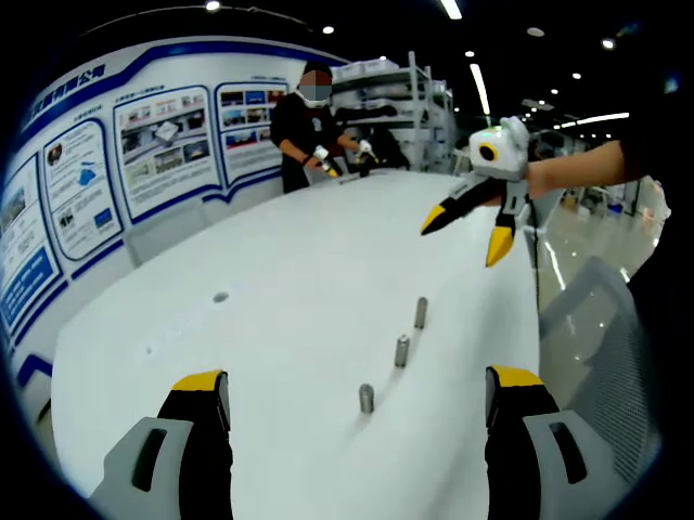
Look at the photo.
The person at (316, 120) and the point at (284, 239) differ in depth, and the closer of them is the point at (284, 239).
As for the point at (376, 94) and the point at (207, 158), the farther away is the point at (376, 94).
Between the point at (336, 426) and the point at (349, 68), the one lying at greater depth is the point at (349, 68).
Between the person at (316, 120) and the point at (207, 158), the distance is 1.153 m.
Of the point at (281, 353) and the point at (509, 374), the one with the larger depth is the point at (281, 353).
